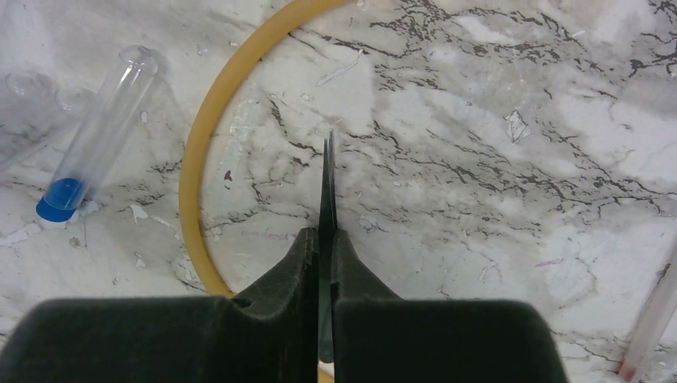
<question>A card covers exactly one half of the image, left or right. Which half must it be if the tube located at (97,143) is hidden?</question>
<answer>left</answer>
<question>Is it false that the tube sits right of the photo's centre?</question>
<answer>yes</answer>
